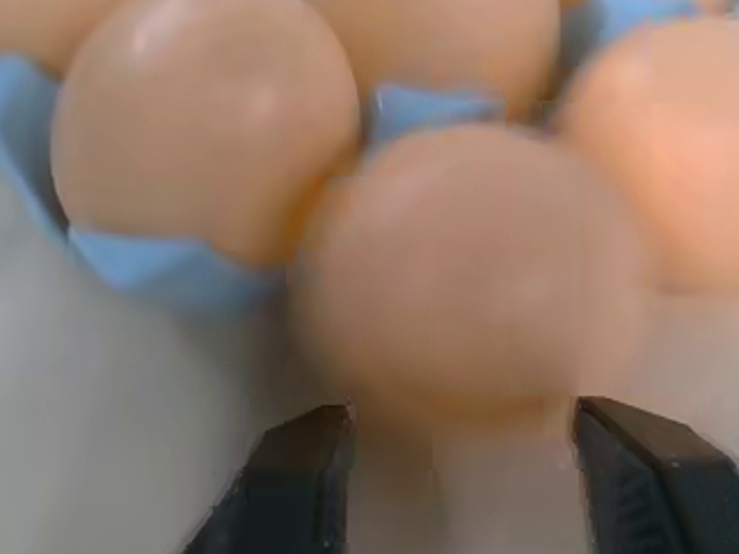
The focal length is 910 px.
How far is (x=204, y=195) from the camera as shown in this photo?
0.11 m

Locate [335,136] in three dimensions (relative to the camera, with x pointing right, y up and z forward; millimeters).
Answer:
(-4, 17, 113)

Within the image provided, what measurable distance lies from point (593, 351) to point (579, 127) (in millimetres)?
36

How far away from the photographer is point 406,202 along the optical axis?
0.10m

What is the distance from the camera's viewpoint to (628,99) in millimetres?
115

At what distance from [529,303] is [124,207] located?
0.05 metres

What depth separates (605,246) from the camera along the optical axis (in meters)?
0.10

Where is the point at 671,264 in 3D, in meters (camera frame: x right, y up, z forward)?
(0.039, 0.002, 0.116)

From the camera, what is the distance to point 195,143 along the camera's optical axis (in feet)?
0.35

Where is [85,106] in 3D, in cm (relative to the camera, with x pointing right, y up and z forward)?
(-3.3, 2.0, 11.0)

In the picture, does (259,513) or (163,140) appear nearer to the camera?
(259,513)

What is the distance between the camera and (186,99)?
0.350ft

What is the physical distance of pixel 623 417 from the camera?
0.283 ft

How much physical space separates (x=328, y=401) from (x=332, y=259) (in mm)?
27

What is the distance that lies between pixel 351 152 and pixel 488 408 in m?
0.04

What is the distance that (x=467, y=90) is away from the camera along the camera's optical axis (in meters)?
0.12

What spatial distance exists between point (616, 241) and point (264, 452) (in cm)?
4.5

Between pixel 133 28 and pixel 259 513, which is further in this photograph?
pixel 133 28

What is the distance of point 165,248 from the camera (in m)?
0.11

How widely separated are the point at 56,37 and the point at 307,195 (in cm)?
4.5

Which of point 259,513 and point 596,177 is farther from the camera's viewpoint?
point 596,177
